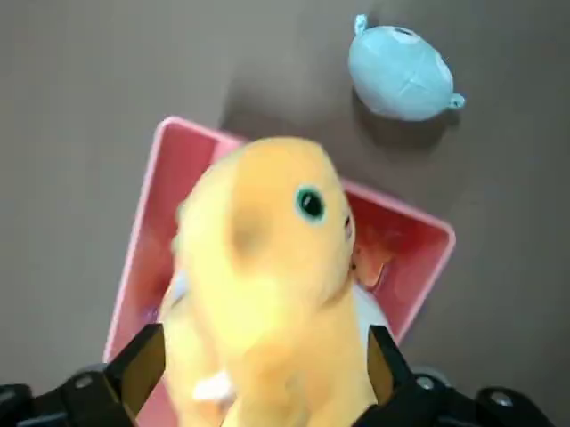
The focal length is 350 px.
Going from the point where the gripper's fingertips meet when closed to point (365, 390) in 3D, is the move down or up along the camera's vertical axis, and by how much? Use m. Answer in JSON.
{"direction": "down", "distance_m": 0.053}

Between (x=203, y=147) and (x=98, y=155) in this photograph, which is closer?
(x=203, y=147)

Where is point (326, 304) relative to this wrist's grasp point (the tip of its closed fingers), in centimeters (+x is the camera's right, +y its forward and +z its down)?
(3.2, 4.6, 0.0)

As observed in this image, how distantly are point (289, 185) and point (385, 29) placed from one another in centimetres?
16.6

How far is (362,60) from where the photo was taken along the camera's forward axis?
0.271 m

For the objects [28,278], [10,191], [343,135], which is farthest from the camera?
[28,278]

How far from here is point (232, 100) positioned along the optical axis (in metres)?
0.350

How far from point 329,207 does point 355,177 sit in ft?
0.527

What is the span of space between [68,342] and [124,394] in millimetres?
451

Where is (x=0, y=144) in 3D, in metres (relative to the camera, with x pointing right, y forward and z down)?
(-0.343, 0.410, -0.089)

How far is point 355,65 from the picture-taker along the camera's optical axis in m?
0.277

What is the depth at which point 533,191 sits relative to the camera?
12.62 inches

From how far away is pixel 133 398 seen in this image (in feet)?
0.368

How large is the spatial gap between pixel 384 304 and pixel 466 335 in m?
0.111

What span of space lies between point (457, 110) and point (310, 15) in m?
0.162

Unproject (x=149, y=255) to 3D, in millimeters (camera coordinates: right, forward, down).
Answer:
(-130, 325, 35)

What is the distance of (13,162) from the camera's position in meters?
0.413

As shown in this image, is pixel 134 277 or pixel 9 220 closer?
pixel 134 277

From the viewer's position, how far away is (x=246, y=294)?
192 mm

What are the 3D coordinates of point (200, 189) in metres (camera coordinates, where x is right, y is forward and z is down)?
(-0.051, 0.207, -0.017)

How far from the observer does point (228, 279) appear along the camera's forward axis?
193 millimetres

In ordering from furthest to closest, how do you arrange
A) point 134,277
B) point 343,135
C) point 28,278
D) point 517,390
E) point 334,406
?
1. point 28,278
2. point 517,390
3. point 343,135
4. point 134,277
5. point 334,406

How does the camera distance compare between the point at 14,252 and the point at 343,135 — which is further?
the point at 14,252

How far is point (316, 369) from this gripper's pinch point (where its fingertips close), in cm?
6.0

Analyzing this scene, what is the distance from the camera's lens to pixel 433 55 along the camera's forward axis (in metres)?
0.263

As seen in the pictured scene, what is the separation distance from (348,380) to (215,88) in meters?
0.292

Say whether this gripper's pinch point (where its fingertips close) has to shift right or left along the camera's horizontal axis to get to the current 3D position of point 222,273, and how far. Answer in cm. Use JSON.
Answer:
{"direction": "left", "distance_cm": 2.8}
